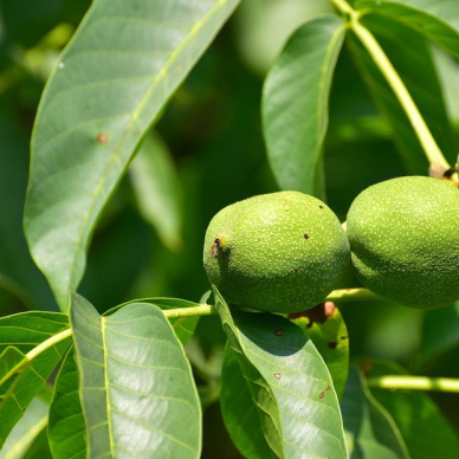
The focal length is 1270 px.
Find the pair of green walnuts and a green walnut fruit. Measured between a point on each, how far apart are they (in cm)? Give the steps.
Pair of green walnuts: pixel (376, 245), depth ≈ 38.4 cm
Green walnut fruit: pixel (276, 252), depth ≈ 37.0 cm
Difference across the image ≈ 3.1 cm
Depth difference = 38.4 − 37.0 = 1.4 cm
Distance = √(difference across the image² + depth difference²) = √(3.1² + 1.4²) = 3.4 cm
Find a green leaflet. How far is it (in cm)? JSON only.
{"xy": [302, 103], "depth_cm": 46.3}
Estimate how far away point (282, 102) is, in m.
0.467
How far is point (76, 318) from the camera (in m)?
0.347
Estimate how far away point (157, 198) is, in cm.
61.2
